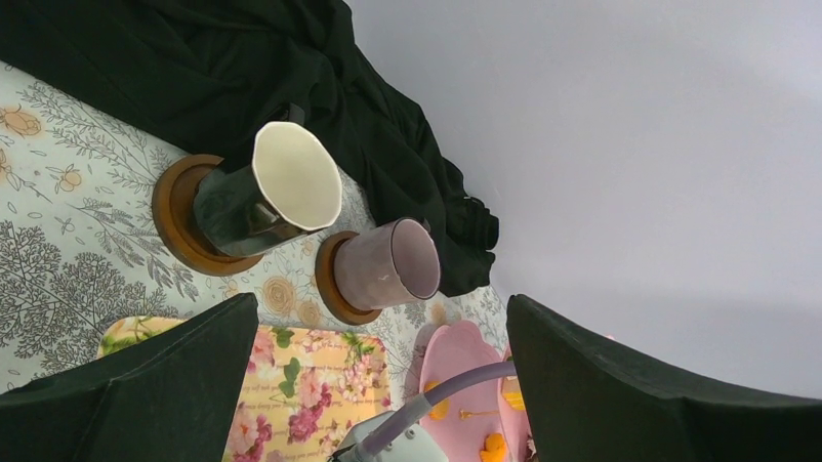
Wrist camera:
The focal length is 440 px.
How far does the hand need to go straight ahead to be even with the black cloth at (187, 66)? 28.1 cm.
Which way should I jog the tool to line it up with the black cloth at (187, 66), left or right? Left.
